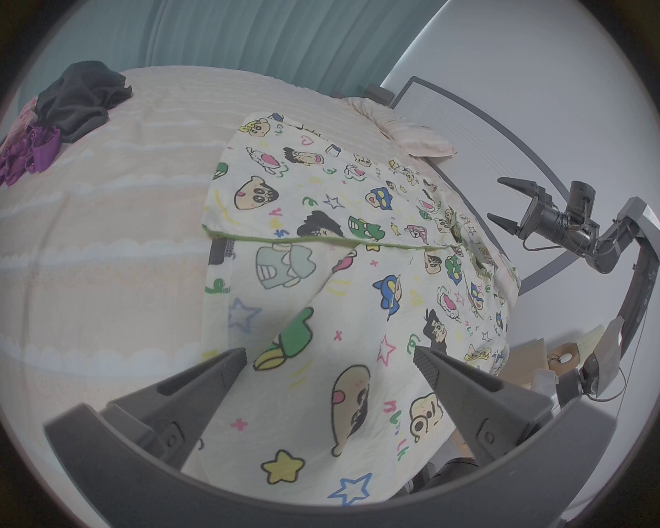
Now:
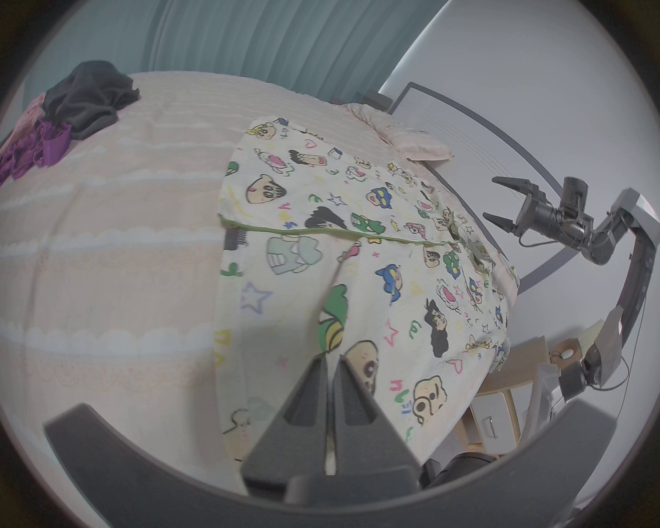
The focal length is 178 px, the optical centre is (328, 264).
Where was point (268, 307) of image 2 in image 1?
[257, 325]
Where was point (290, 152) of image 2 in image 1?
[284, 150]
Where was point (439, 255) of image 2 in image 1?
[441, 260]
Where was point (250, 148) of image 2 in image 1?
[241, 147]
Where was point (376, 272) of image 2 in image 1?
[374, 285]
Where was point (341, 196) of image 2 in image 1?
[338, 197]
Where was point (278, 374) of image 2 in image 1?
[267, 398]
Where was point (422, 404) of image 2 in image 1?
[420, 424]
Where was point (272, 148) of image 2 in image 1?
[265, 146]
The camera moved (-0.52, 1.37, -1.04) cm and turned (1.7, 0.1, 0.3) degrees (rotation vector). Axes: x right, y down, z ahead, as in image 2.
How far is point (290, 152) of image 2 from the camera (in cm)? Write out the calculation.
In image 1: (284, 150)
Lens distortion: too large to triangulate
Depth ≈ 24.5 cm
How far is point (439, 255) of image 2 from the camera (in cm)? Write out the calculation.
In image 1: (441, 260)
Lens distortion: too large to triangulate
Depth ≈ 25.7 cm
